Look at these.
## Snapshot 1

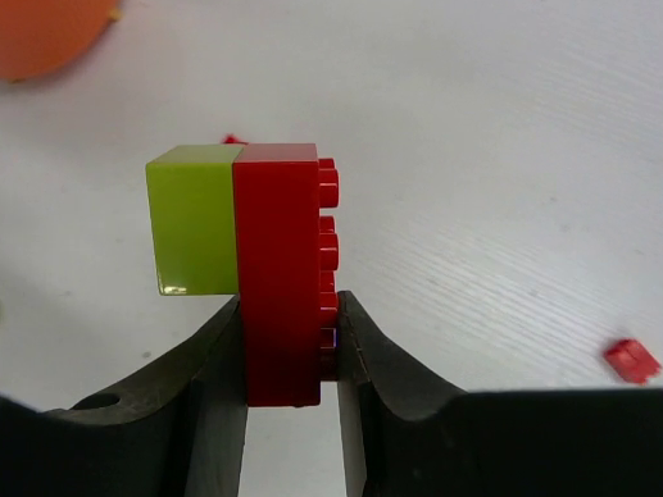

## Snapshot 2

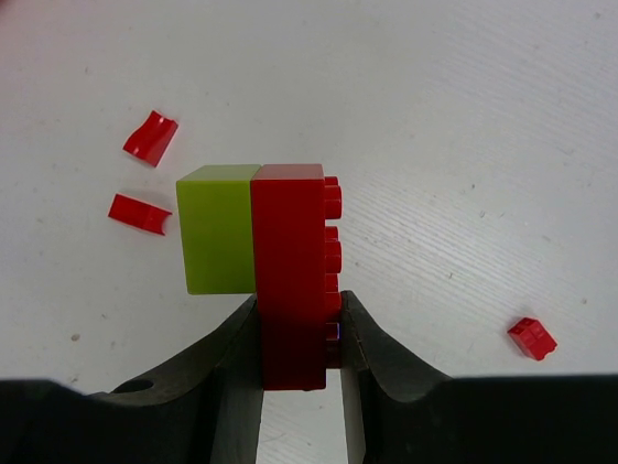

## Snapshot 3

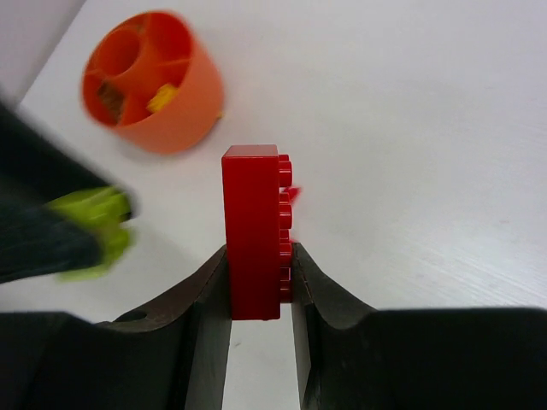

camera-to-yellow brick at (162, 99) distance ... 36 cm.
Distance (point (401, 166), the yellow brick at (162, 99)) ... 26 cm.
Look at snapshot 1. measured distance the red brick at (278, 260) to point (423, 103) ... 25 cm.
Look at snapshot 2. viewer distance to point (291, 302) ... 12 cm.
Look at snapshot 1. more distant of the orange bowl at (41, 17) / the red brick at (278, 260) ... The orange bowl.
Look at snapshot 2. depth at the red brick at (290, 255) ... 12 cm.
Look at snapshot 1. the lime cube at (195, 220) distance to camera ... 11 cm.
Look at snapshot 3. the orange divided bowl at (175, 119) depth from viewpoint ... 36 cm.
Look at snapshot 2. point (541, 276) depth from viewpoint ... 27 cm.
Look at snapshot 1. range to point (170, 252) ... 12 cm.
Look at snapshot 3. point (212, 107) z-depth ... 39 cm.
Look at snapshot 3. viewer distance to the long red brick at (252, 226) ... 12 cm.
